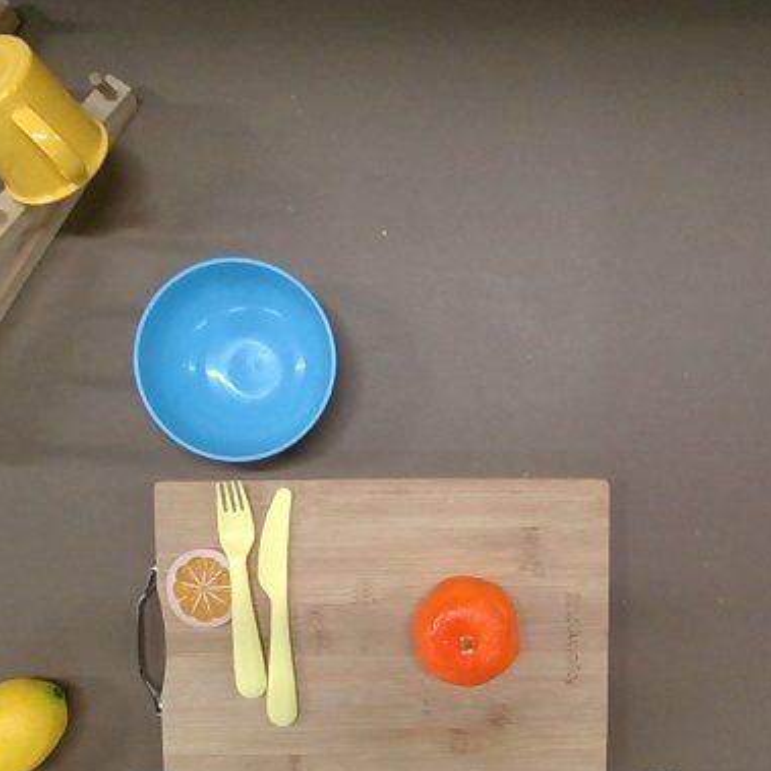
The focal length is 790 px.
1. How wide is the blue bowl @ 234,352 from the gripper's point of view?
~132 mm
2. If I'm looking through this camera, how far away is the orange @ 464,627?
~520 mm
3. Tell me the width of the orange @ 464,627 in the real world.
~70 mm
